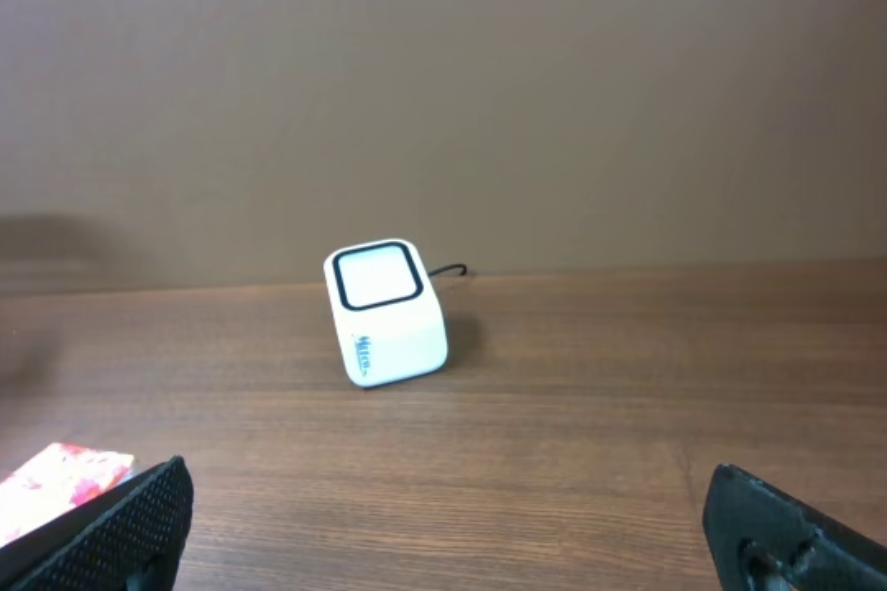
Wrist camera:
- lateral move to align with the white scanner at (381,293): left: 6.0 cm
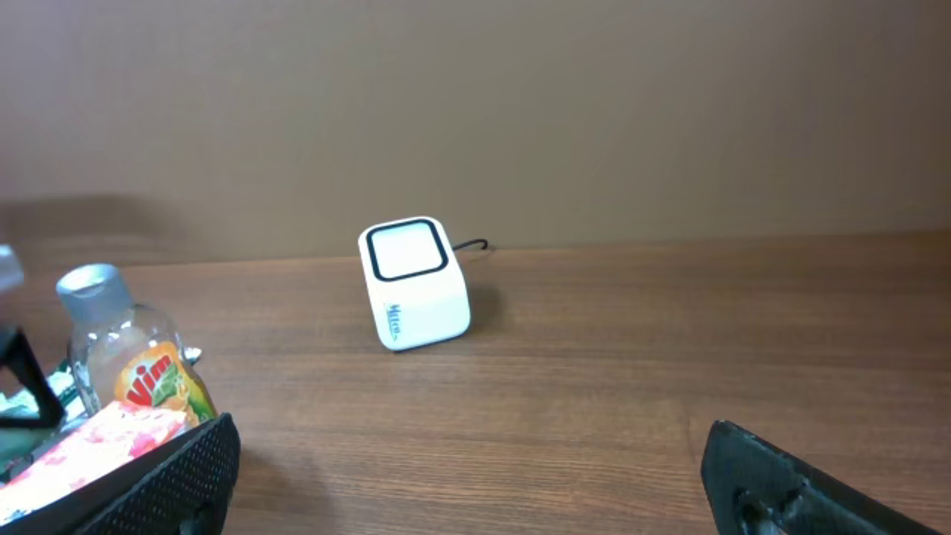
- lateral move to align with the bottle at (130,366): left: 20.5 cm
